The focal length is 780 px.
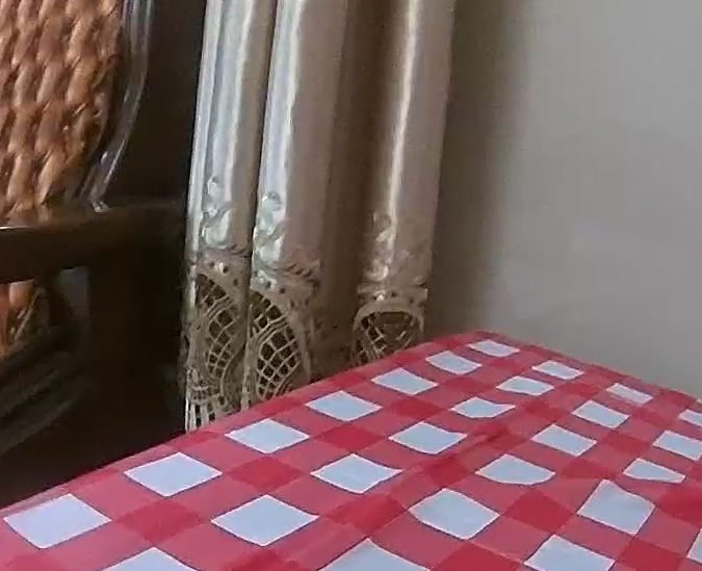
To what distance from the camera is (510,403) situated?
0.48 m

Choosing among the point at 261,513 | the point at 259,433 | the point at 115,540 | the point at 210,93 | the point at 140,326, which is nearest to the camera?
the point at 115,540

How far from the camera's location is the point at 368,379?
497 mm

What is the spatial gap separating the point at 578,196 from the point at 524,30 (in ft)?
0.52

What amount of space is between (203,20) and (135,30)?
0.07 m

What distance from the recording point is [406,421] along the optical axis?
435 millimetres

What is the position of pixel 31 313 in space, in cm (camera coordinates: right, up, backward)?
(-31.1, -1.7, -72.0)

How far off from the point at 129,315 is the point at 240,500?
0.43 metres

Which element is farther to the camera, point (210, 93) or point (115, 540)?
point (210, 93)

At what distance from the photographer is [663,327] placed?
61.0cm

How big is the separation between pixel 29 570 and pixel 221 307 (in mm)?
413

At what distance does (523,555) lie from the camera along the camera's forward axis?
303 mm

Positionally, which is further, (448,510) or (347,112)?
(347,112)

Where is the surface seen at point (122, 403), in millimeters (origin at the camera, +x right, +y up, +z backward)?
(-224, -110, -732)

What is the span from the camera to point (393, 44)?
639mm

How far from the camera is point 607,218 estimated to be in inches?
24.89

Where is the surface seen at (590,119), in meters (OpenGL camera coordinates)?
(0.200, 0.149, -0.633)

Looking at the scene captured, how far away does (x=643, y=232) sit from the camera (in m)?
0.62

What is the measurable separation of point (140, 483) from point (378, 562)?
0.382ft

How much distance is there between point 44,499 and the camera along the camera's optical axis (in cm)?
30.7

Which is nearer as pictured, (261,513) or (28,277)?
(261,513)

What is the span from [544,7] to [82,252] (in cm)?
45.5

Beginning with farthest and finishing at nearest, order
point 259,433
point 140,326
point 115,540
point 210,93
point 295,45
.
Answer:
point 140,326
point 210,93
point 295,45
point 259,433
point 115,540
